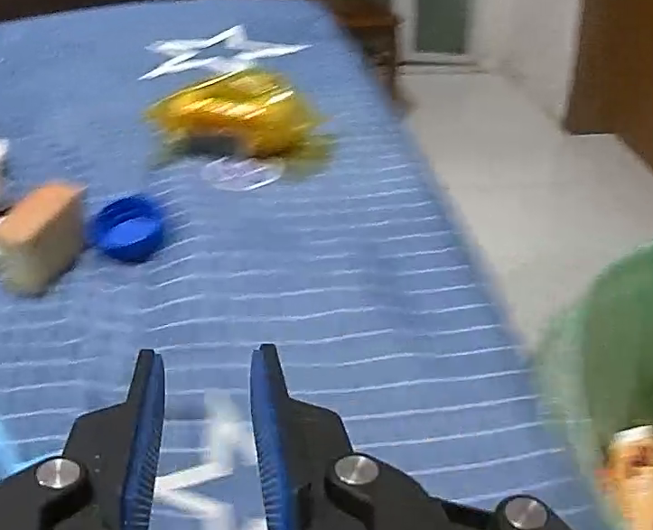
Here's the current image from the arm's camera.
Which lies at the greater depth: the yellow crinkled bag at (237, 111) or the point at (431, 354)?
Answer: the yellow crinkled bag at (237, 111)
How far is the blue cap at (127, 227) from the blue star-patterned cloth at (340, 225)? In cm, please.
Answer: 10.6cm
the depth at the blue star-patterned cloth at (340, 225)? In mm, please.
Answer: 276mm
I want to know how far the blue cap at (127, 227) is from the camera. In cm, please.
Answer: 26.4cm
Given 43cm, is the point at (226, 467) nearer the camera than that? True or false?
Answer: true
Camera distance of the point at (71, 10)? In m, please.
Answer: 0.897m
